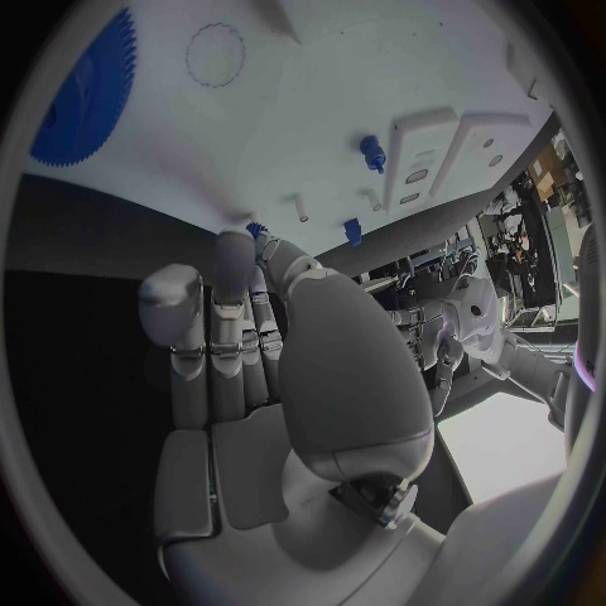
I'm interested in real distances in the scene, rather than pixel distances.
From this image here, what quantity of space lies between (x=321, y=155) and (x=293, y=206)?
0.049m

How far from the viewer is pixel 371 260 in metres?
0.435

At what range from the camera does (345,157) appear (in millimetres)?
101

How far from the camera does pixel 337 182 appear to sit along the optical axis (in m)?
0.125

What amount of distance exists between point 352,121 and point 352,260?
32.7cm

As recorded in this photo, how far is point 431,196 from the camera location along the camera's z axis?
0.527 ft

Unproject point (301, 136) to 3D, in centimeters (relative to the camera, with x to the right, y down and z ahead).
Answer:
(0.1, -7.6, 8.0)

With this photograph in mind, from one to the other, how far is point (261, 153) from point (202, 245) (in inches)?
3.95

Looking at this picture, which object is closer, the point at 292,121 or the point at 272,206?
the point at 292,121

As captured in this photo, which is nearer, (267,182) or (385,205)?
(267,182)

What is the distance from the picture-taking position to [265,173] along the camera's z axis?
98 mm

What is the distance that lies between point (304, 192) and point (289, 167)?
0.030m

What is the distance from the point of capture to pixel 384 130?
8.2 cm

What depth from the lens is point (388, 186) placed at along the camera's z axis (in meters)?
0.138

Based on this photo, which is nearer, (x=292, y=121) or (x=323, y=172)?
(x=292, y=121)

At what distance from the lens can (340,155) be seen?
0.099 metres

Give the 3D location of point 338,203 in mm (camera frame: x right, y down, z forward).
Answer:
(40, -78, 155)
